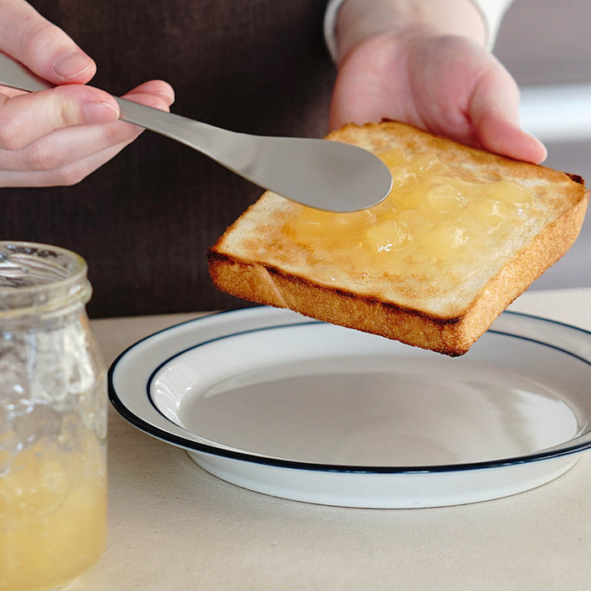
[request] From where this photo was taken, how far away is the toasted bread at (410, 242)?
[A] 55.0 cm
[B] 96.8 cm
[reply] [A] 55.0 cm
